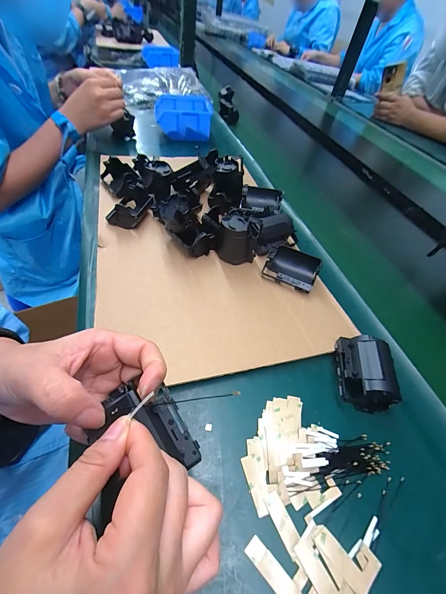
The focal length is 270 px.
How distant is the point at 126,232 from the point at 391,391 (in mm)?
394

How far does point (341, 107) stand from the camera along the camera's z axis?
1.135 meters

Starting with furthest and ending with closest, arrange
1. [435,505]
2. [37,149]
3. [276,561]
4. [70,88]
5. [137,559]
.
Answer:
[70,88]
[37,149]
[435,505]
[276,561]
[137,559]

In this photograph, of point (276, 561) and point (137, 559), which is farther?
point (276, 561)

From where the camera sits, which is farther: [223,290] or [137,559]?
[223,290]

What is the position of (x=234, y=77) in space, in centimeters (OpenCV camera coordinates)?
(5.7, -113.9, 138.7)

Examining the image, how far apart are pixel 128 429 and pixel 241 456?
0.130 meters

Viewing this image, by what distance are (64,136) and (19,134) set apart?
0.085m

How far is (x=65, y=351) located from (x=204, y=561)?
0.143 metres

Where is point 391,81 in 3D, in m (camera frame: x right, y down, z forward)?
(0.610, -0.783, 0.971)

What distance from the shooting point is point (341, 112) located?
43.86 inches

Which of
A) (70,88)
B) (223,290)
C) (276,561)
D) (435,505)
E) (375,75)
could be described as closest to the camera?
(276,561)

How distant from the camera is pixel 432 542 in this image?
214 millimetres

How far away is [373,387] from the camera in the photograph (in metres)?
0.254

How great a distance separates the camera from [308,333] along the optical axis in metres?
0.315

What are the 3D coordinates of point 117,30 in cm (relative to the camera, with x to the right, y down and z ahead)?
(-45.6, -115.6, 116.0)

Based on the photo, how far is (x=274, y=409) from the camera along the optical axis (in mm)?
263

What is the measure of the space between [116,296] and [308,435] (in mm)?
256

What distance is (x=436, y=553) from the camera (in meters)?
0.210

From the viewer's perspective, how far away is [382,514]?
22.1 cm

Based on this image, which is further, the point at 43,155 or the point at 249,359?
the point at 43,155

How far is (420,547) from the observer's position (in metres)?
0.211

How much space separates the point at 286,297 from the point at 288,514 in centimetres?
22.8
